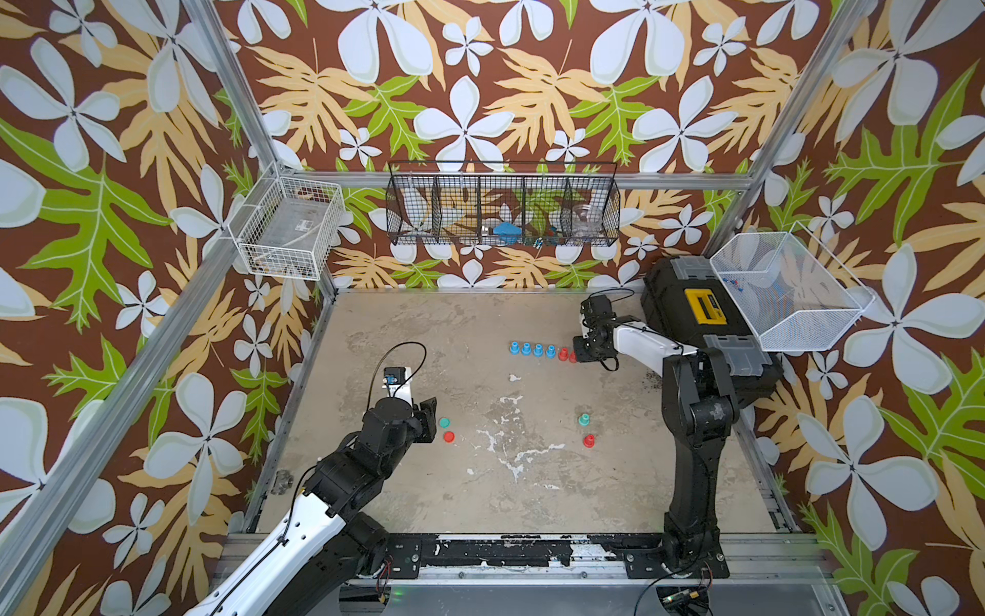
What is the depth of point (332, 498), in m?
0.502
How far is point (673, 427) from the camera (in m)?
0.591
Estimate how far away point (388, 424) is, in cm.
53.8
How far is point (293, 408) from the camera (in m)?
1.013
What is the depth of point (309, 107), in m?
0.832
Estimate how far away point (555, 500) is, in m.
0.834
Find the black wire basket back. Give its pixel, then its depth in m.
(445, 204), 1.002 m
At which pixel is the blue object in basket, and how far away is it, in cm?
(507, 232), 96.4 cm
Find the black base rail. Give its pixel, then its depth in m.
(633, 556), 0.757 m
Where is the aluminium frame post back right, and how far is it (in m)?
(765, 168), 0.911 m
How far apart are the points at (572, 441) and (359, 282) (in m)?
0.846
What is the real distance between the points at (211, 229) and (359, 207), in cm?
37.5
